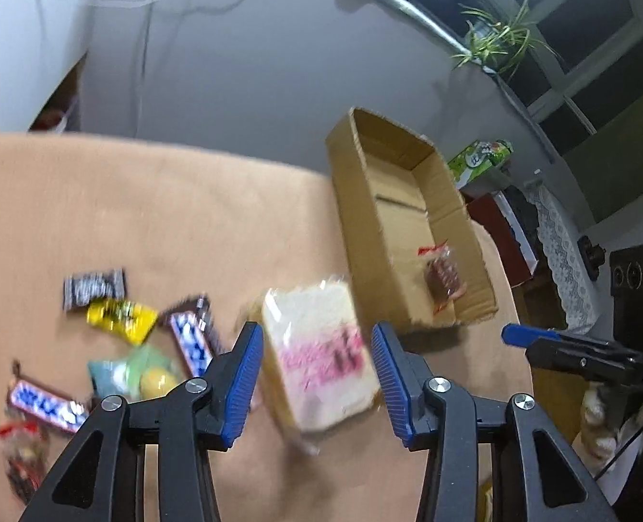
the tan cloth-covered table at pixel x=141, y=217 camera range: 19.4 cm
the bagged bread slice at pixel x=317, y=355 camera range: 19.0 cm
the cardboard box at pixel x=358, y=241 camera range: 26.9 cm
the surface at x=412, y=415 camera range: 6.9 cm
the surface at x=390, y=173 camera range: 38.7 cm
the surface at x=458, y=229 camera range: 35.0 cm
